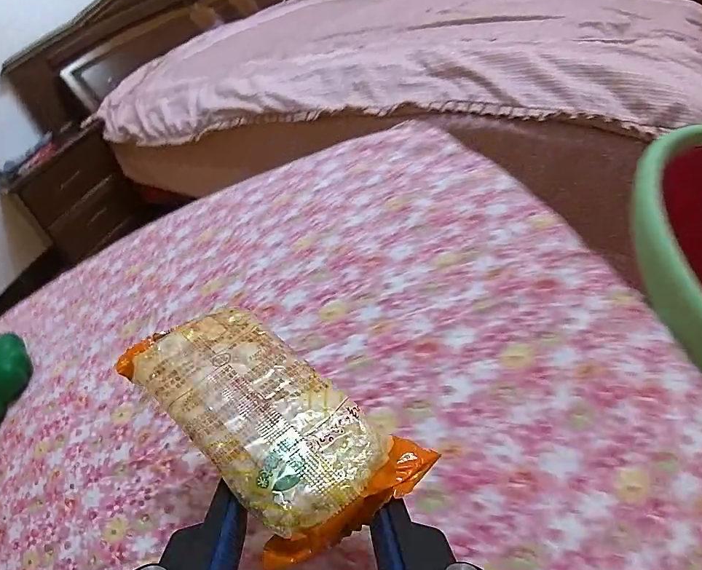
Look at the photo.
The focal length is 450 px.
Q: Depth estimate for the surface at (612, 450), please. Tell me briefly.
A: Approximately 5.1 inches.
Q: What is the distance between the surface at (491, 341) and the surface at (564, 482), measured point to point? Tell me briefly.
A: Estimated: 2.6 inches.
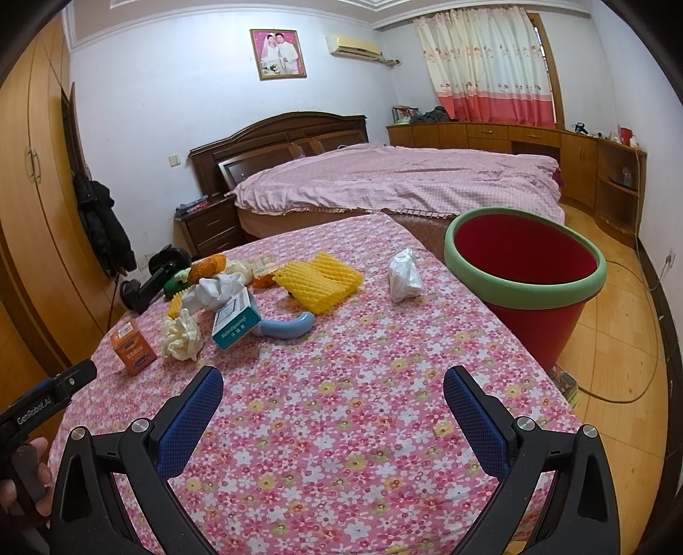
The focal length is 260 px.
Q: Depth estimate for the surface at (158, 371), please. Tell me briefly.
A: Approximately 9.9 inches.
Q: What is the distance between the surface at (253, 330) and the surface at (529, 199), measured point to point? Tell me briefly.
A: Estimated: 31.3 inches.
